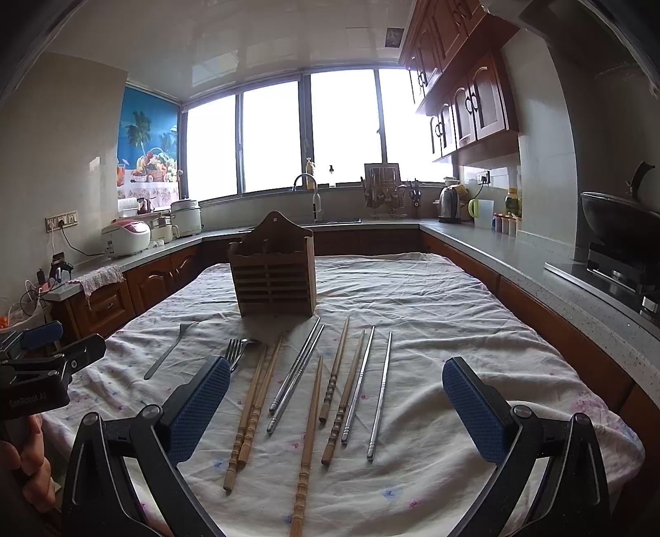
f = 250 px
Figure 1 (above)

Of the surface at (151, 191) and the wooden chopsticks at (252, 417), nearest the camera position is the wooden chopsticks at (252, 417).
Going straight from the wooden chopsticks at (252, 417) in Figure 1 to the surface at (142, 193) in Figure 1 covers 7.5 feet.
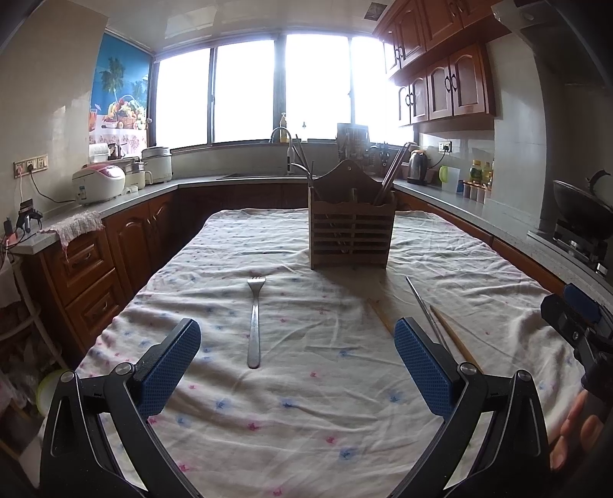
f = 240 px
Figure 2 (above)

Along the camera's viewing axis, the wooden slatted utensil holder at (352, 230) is 1.3 feet out.
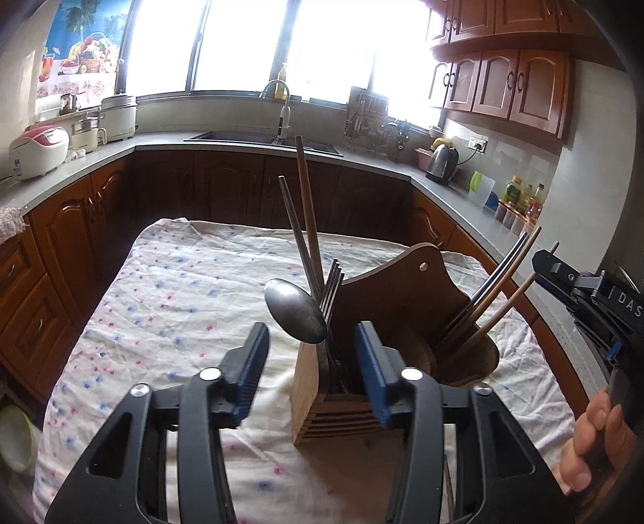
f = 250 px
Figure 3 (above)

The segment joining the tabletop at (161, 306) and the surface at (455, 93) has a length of 5.6 feet.
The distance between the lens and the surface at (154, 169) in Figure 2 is 5.0 feet.
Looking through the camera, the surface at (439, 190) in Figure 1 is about 6.0 feet away.
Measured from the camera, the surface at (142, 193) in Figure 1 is 5.3 feet away.
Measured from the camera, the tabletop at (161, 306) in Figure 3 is 0.9 feet away.
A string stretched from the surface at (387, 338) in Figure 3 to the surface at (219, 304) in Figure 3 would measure 0.7 feet.
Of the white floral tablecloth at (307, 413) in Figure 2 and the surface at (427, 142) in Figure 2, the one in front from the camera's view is the white floral tablecloth at (307, 413) in Figure 2.
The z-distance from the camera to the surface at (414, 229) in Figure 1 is 4.7 feet.
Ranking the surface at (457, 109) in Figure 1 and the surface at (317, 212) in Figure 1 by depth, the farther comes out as the surface at (317, 212) in Figure 1.
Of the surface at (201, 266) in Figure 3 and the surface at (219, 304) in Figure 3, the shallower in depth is the surface at (219, 304) in Figure 3.
